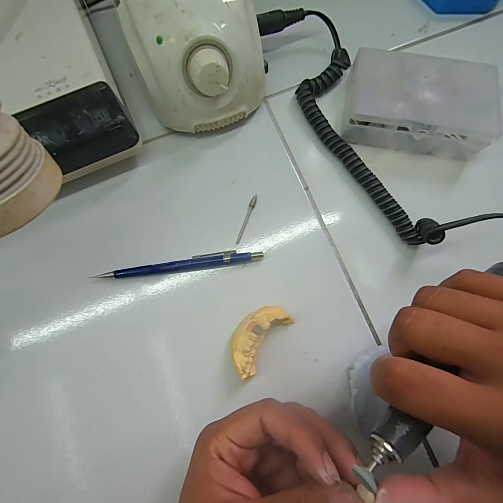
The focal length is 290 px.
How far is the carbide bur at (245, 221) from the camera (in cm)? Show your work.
Edges: (256, 194), (235, 243)
True size across the view ≈ 4.5 cm
Apparent size = √((256 − 235)² + (243 − 194)²) = 53 px
Distance from the camera = focal length × true size ÷ apparent size = 290 × 4.5 ÷ 53 = 24.6 cm
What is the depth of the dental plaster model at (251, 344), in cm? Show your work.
Edges: (283, 309), (236, 372)
True size across the view ≈ 6.0 cm
Apparent size = √((283 − 236)² + (372 − 309)²) = 79 px
Distance from the camera = focal length × true size ÷ apparent size = 290 × 6.0 ÷ 79 = 22.0 cm
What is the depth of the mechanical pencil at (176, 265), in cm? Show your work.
Edges: (94, 278), (262, 252)
True size across the view ≈ 14.1 cm
Apparent size = √((262 − 94)² + (278 − 252)²) = 170 px
Distance from the camera = focal length × true size ÷ apparent size = 290 × 14.1 ÷ 170 = 24.1 cm
